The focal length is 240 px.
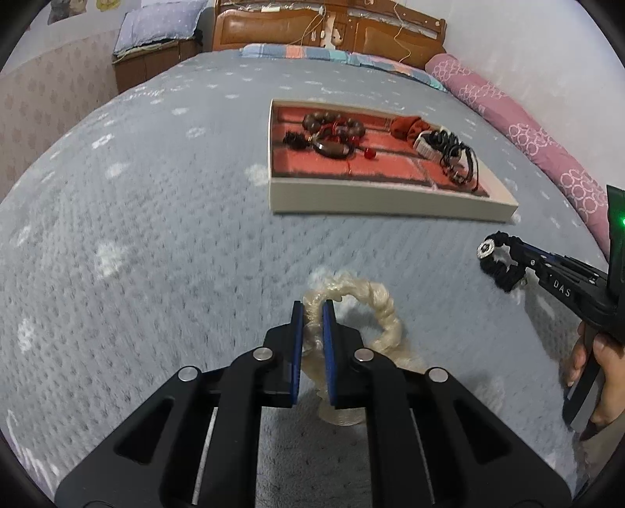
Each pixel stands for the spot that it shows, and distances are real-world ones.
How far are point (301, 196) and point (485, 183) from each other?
1.014ft

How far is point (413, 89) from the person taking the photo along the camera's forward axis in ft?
2.809

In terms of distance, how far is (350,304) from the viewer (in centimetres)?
16.4

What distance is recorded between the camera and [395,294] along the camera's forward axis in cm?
17.2

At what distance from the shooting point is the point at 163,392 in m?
0.052

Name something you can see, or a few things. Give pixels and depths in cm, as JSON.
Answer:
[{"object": "grey bedspread", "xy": [156, 234], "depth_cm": 17.3}, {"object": "black scrunchie", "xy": [498, 269], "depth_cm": 18.4}, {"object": "cream-walled tray", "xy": [386, 199], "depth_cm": 21.1}, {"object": "cream braided scrunchie", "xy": [379, 311], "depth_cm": 13.3}]

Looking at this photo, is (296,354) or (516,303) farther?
(516,303)

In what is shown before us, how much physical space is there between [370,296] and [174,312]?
0.125 meters

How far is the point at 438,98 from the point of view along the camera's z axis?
33.26 inches

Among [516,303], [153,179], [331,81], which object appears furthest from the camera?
[331,81]

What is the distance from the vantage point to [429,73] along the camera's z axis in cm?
123.1

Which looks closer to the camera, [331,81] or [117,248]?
[117,248]

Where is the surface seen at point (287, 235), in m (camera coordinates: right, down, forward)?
(-0.020, -0.011, 0.195)

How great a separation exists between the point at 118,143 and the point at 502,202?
0.567 meters

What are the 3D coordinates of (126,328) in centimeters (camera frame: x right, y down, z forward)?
(-12.6, 5.4, 12.1)

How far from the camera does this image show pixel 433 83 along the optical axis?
1111mm

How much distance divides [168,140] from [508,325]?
466mm

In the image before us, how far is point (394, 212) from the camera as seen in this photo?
225 mm
